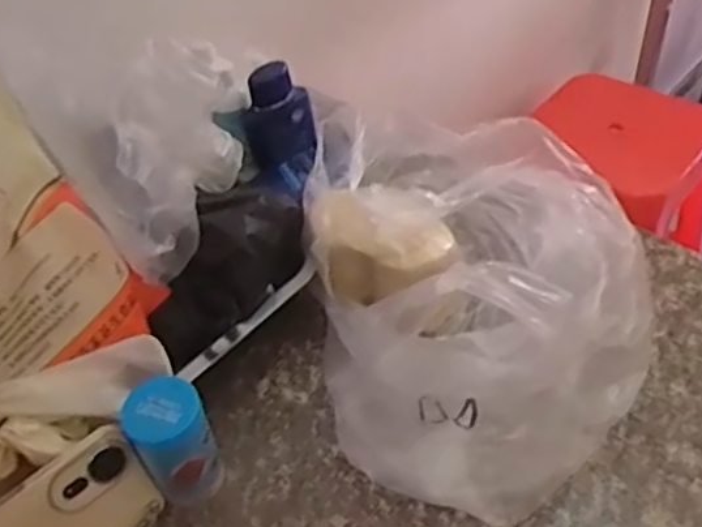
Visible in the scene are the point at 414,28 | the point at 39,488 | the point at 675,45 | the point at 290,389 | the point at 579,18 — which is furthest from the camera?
the point at 675,45

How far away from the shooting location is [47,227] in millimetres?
505

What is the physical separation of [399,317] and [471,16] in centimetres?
92.8

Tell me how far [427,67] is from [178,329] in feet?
2.676

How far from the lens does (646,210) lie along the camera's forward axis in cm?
109.4

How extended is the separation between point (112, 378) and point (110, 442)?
0.141ft

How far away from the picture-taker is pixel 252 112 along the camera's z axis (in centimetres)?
70.0

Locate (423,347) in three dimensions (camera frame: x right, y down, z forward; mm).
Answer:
(43, 50, 454)

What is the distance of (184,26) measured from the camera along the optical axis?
74.9 centimetres

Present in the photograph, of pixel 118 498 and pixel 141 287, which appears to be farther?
pixel 141 287

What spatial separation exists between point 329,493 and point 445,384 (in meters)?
0.119

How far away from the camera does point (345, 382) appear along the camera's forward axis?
0.531 metres

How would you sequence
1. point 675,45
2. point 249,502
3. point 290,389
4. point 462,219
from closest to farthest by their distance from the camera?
point 249,502 → point 290,389 → point 462,219 → point 675,45

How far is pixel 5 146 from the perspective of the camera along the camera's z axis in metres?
0.483

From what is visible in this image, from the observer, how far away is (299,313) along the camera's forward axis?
623mm

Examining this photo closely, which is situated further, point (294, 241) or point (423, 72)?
point (423, 72)

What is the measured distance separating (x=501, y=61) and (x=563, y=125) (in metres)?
0.193

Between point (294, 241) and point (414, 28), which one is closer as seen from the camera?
point (294, 241)

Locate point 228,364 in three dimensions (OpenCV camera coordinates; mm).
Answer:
(-94, 78, 581)

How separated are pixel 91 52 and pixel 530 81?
3.258ft

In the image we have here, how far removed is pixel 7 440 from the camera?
46.5 cm

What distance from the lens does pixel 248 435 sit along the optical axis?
55.8 cm

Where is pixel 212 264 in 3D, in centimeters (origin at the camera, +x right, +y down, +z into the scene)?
(-10.5, 0.1, 57.2)
